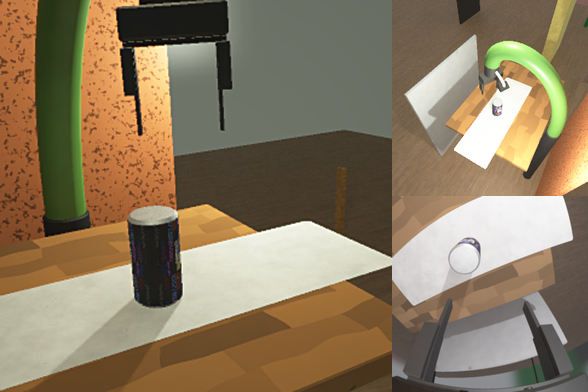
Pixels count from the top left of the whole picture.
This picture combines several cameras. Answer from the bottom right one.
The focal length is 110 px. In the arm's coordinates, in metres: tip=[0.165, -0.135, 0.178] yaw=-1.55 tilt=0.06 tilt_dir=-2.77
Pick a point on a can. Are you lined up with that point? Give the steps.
Can: at (465, 256)
Spot straight below the gripper: (484, 254)
Error right in the picture ≈ -0.039 m
Error up in the picture ≈ 0.031 m
Picture right, in the arm's axes = (cos(yaw), sin(yaw)) = (cos(-1.55), sin(-1.55)) = (0.021, -1.000)
Picture up, in the arm's axes = (-sin(yaw), cos(yaw)) = (1.000, 0.021)
Move = error right × picture right + error up × picture up = -0.039 × (0.021, -1.000) + 0.031 × (1.000, 0.021) = (0.030, 0.040) m
Goal = tip + move = (0.165, -0.135) + (0.030, 0.040) = (0.195, -0.095) m
Length of the move = √(0.030² + 0.040²) = 0.050 m
Lined up (within 0.02 m)? 0.050 ≥ 0.02, so no
